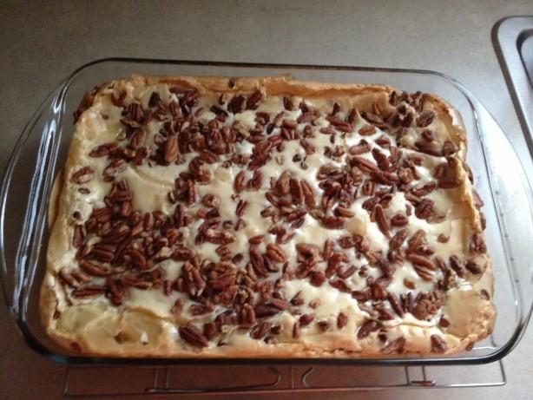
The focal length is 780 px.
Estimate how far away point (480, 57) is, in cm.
72.4
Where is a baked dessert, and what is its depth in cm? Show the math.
Position in the image: (266, 225)
Edges: (54, 218), (481, 228)
Apparent size = sqrt((481 - 54)**2 + (228 - 218)**2) = 427 px
Physical size ~ 30.4 cm
Depth = focal length * physical size / apparent size = 780 * 30.4 / 427 = 55.5 cm
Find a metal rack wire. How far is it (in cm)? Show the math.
Position in the image: (268, 377)
Edges: (67, 381), (504, 374)
Apparent size = sqrt((504 - 67)**2 + (381 - 374)**2) = 437 px
Physical size ~ 31.3 cm
Depth = focal length * physical size / apparent size = 780 * 31.3 / 437 = 55.9 cm
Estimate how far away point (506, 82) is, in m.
0.714
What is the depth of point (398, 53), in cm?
71.3
